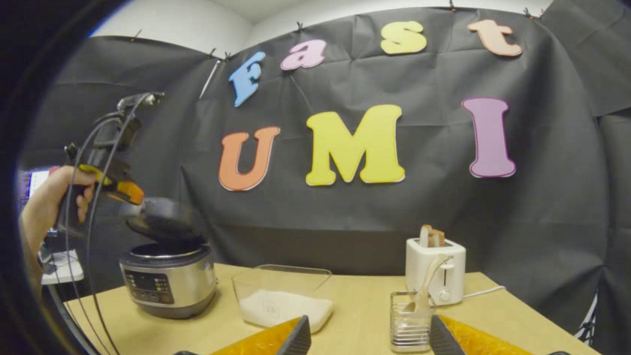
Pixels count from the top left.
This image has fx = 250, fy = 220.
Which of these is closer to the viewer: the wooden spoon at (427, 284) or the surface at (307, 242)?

The wooden spoon at (427, 284)

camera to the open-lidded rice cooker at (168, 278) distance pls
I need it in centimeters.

43 centimeters

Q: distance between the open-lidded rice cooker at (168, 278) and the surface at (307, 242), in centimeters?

53 centimeters

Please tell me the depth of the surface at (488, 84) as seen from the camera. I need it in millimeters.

653 millimeters

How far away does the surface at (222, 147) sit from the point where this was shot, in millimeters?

1127 millimeters

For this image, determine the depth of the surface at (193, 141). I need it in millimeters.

1212 millimeters

